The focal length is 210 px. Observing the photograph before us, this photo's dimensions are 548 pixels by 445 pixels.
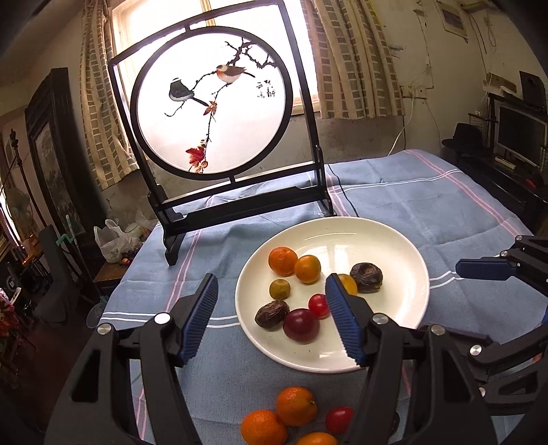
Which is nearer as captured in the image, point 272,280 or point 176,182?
point 272,280

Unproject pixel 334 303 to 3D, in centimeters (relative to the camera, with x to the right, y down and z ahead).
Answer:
(3.3, 4.1, 10.2)

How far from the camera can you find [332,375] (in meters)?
0.17

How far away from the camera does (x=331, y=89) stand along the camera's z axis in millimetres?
763

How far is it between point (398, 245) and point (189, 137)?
39.3 cm

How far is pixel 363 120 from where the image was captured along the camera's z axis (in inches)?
36.83

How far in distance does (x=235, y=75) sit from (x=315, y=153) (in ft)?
0.68

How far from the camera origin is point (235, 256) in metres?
0.37

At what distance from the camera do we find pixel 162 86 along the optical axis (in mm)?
276

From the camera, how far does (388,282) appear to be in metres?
0.24

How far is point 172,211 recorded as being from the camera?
0.45 meters

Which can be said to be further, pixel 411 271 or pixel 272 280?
pixel 272 280

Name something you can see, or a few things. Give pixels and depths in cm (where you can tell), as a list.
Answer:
- plastic bag [113, 240]: 91.7 cm
- thin cable [347, 199]
- white plate [394, 240]: 27.7 cm
- black-framed round bird screen [212, 113]: 32.4 cm

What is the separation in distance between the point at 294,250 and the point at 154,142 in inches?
12.68

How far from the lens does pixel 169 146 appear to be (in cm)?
33.9

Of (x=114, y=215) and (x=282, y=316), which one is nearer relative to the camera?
(x=282, y=316)

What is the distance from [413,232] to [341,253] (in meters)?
0.15

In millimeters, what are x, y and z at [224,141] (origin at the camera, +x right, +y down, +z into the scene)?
(-84, -151, 356)
